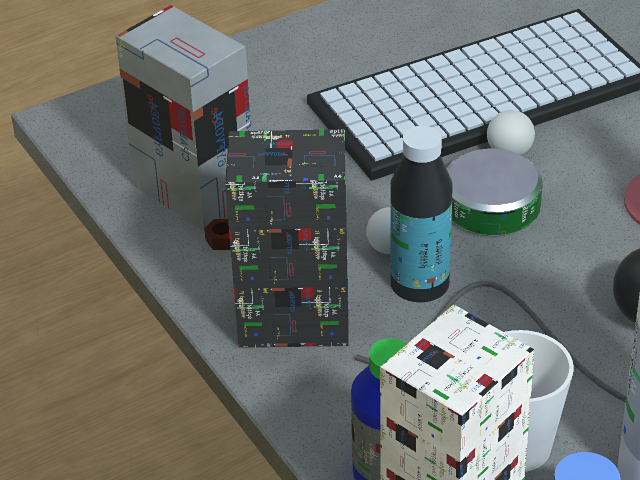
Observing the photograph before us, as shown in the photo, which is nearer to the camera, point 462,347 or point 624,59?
point 462,347

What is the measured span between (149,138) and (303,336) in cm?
23.6

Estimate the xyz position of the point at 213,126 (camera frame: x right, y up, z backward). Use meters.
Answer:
(-0.089, 0.095, -1.464)

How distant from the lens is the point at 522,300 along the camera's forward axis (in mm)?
1440

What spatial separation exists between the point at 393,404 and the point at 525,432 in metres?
0.10

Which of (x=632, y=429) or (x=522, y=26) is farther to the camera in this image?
(x=522, y=26)

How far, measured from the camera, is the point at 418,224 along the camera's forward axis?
1.39m

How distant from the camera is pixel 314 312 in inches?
54.58

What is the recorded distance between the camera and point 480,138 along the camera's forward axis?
5.238ft

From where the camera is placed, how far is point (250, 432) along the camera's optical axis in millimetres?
1369

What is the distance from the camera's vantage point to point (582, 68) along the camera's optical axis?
5.442ft

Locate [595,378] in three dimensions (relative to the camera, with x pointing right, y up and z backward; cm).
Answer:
(21.5, -10.8, -137.1)

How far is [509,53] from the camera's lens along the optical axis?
5.529ft

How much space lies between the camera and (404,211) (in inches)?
54.67

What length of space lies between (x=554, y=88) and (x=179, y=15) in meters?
0.37

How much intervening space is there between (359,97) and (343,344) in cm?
31.2

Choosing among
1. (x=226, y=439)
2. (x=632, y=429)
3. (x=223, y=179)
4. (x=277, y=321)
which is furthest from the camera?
(x=226, y=439)

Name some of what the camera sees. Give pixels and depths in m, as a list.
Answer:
- keyboard (478, 89): 1.639 m
- ball (511, 132): 1.558 m
